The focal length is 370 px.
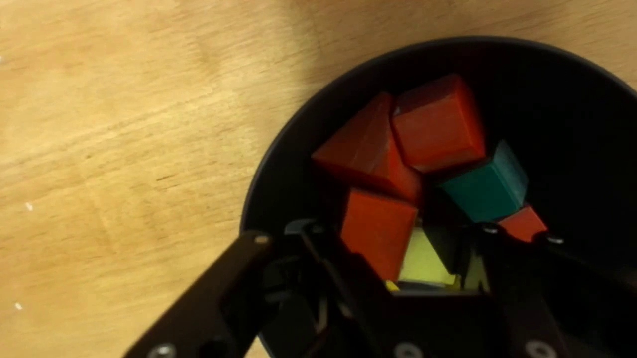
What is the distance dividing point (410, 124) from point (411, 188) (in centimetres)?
2.7

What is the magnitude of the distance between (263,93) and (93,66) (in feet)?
0.319

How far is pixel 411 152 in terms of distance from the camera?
15.0 cm

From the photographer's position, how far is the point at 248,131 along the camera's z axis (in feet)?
0.667

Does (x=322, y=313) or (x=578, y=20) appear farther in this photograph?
(x=578, y=20)

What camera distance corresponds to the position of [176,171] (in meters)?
0.213

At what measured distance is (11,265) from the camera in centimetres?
23.8

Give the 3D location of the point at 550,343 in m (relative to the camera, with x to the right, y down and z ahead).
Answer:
(0.045, 0.032, 0.071)

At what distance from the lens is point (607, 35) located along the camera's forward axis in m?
0.176

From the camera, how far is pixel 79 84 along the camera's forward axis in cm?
20.7

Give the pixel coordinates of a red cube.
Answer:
[441,130]

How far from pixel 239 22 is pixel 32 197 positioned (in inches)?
6.62

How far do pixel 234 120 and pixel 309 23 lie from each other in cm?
6.5

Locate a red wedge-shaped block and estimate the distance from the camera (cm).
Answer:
(366, 141), 15.0 cm

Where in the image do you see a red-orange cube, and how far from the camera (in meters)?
[380, 226], 0.147 meters

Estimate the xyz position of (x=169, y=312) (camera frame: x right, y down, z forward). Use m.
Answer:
(-0.035, 0.031, 0.086)

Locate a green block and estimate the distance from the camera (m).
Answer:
(487, 192), 0.150 m

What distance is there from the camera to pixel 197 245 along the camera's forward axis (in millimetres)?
221

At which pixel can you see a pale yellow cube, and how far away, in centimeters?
(425,261), 16.9 centimeters

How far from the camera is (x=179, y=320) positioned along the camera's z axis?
0.083m

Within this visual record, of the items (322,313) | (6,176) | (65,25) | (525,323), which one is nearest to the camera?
(525,323)

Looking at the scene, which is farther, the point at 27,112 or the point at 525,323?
the point at 27,112
